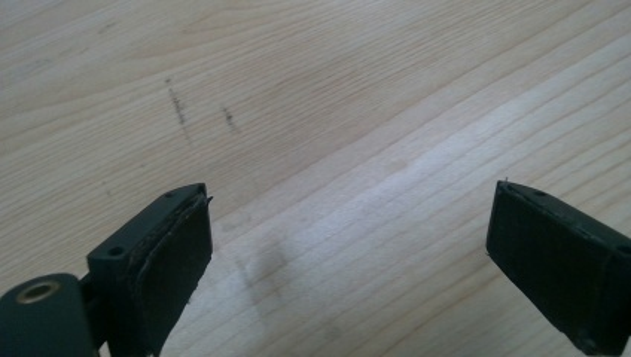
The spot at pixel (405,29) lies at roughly 16.0cm from the camera.
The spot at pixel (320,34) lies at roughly 16.4cm from the camera.
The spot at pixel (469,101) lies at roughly 14.3cm from the camera.
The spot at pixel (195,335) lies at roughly 12.2cm from the camera.
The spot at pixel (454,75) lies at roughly 14.8cm from the camera.
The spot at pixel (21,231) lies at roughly 14.5cm from the camera.
